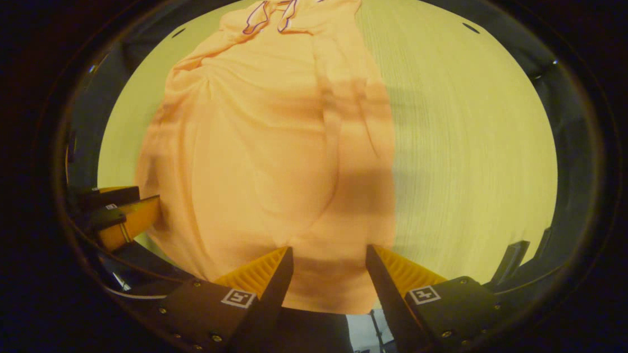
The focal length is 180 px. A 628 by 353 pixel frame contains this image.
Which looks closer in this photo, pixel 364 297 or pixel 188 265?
pixel 364 297

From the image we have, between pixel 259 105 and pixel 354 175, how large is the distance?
11.1cm

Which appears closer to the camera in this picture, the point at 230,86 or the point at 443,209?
the point at 443,209

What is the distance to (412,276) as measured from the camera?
0.083 m

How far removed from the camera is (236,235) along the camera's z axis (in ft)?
0.473

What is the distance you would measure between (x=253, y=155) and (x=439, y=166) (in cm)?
16.2

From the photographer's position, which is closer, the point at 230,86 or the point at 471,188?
the point at 471,188

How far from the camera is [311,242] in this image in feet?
0.454

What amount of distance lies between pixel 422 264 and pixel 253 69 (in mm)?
281

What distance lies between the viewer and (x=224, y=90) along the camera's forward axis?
153 millimetres

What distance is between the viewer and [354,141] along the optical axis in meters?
0.139

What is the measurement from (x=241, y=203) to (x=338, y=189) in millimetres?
83

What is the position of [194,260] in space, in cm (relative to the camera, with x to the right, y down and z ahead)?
(-14.1, 10.8, 15.2)

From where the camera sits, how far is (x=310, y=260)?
13.8 cm

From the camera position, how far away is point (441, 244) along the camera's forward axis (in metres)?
0.125

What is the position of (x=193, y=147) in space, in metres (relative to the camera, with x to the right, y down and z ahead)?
(-0.126, -0.033, 0.154)

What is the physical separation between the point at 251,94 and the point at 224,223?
5.47 inches

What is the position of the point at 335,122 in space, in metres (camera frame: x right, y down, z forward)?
(0.018, -0.051, 0.141)

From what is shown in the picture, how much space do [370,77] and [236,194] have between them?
6.88 inches

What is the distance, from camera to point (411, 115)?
0.448ft

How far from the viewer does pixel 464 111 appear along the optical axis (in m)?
0.129
